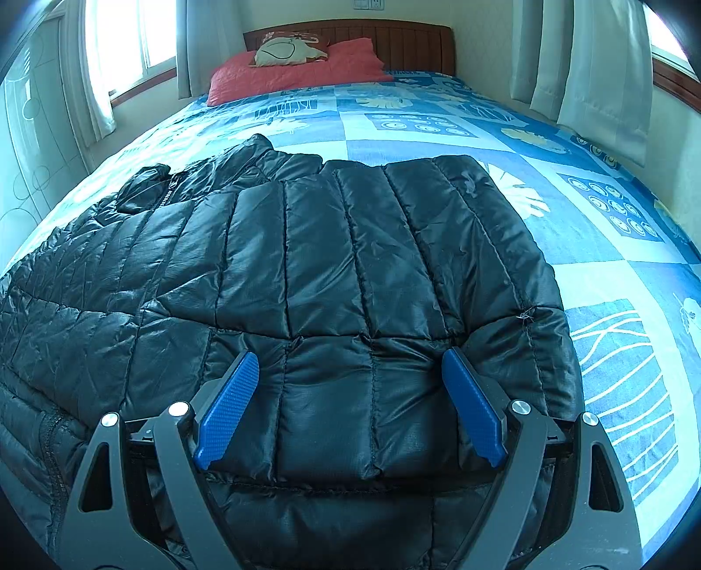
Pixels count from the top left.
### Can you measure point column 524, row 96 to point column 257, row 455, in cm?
89.9 cm

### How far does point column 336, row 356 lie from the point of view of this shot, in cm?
10.6 cm

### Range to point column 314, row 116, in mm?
418 mm

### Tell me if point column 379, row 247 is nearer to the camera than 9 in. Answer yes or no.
yes

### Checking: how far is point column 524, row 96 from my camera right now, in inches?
19.9 in

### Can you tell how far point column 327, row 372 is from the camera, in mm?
102 mm

